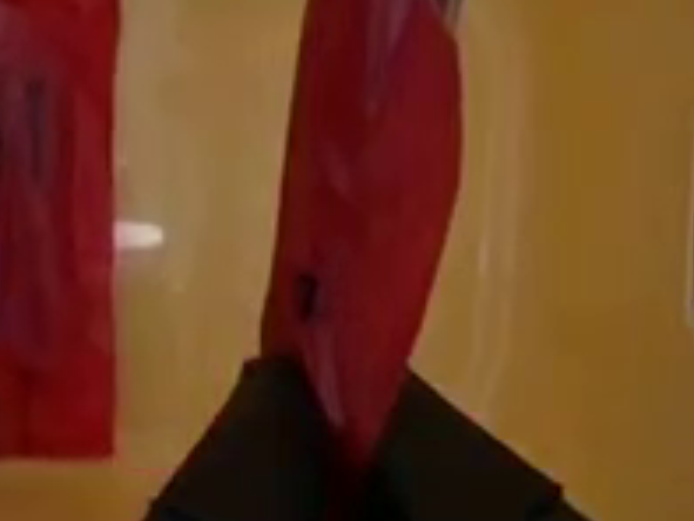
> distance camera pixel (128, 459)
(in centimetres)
22.8 centimetres.
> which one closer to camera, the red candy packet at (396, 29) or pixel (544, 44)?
The red candy packet at (396, 29).
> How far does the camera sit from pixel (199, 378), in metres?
0.235 metres.
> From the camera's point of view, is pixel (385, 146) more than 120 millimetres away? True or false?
False.
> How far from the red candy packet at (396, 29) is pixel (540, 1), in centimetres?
16.8 centimetres.
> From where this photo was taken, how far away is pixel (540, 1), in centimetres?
24.9 centimetres.
